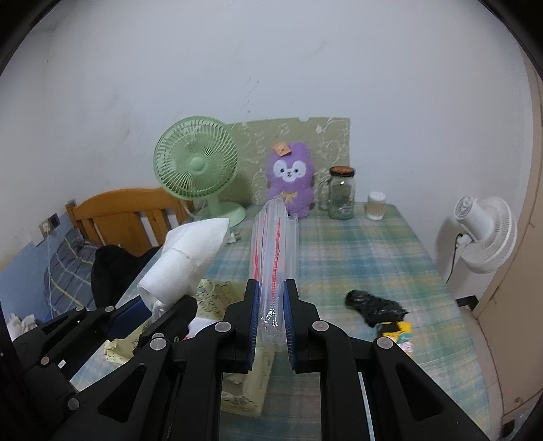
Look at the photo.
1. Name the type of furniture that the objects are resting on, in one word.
Table
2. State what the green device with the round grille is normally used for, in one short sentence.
It is used to blow air and keep people cool.
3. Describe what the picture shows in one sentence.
Black robotic gripper parts hold whitish, blurry items in front of a table with a checked covering, on which stand a green fan, a purple plush toy, a glass jar and other objects.
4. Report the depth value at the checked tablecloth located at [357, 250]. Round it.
around 45cm
